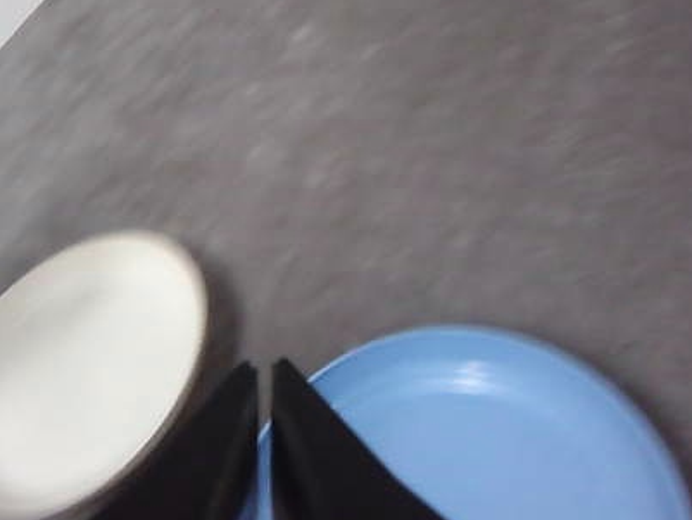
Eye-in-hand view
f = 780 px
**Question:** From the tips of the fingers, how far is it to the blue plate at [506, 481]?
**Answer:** Around 27.4 cm, I'd say.

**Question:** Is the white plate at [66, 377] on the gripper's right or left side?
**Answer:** Left for the white plate at [66, 377].

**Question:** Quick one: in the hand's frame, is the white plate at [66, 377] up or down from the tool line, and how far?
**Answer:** Move 22.3 cm down.

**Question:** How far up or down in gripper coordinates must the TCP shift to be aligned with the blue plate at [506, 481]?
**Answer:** You'd move 17.5 cm down.

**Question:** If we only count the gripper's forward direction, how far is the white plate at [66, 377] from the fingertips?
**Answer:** Around 33.2 cm forward.

